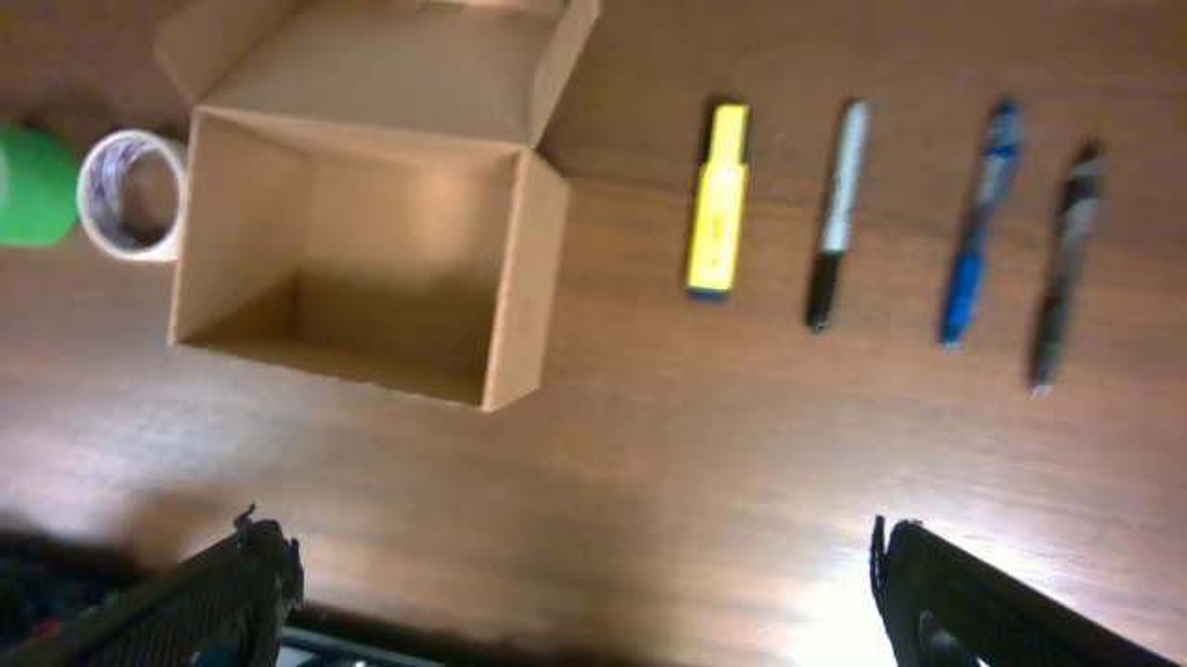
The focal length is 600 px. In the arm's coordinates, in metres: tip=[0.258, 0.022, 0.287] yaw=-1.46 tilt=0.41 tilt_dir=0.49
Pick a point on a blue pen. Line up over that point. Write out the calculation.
Blue pen: at (1004, 141)
Where the gripper would land: (664, 363)
Offset right in the picture ≈ 0.192 m
Offset up in the picture ≈ 0.132 m
Picture right, in the arm's axes = (cos(yaw), sin(yaw)) = (cos(-1.46), sin(-1.46)) = (0.111, -0.994)
Picture up, in the arm's axes = (-sin(yaw), cos(yaw)) = (0.994, 0.111)
Move = offset right * picture right + offset up * picture up = 0.192 * (0.111, -0.994) + 0.132 * (0.994, 0.111) = (0.153, -0.176) m
Goal = tip + move = (0.258, 0.022) + (0.153, -0.176) = (0.411, -0.154) m
Distance to move = sqrt(0.153^2 + (-0.176)^2) = 0.233 m
Lined up before the move (within 0.02 m)? 0.233 >= 0.02, so no
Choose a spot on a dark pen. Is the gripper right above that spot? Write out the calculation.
Dark pen: at (1082, 193)
Where the gripper would land: (664, 363)
Offset right in the picture ≈ 0.233 m
Offset up in the picture ≈ 0.102 m
Picture right, in the arm's axes = (cos(yaw), sin(yaw)) = (cos(-1.46), sin(-1.46)) = (0.111, -0.994)
Picture up, in the arm's axes = (-sin(yaw), cos(yaw)) = (0.994, 0.111)
Move = offset right * picture right + offset up * picture up = 0.233 * (0.111, -0.994) + 0.102 * (0.994, 0.111) = (0.127, -0.220) m
Goal = tip + move = (0.258, 0.022) + (0.127, -0.220) = (0.385, -0.198) m
Distance to move = sqrt(0.127^2 + (-0.220)^2) = 0.254 m
Lined up (within 0.02 m)? 0.254 >= 0.02, so no
